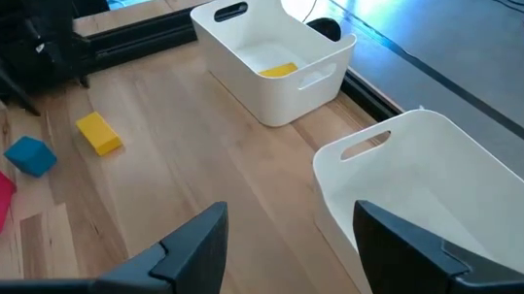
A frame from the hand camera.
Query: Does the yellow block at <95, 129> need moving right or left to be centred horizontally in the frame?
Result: right
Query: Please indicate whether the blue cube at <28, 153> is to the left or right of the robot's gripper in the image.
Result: left
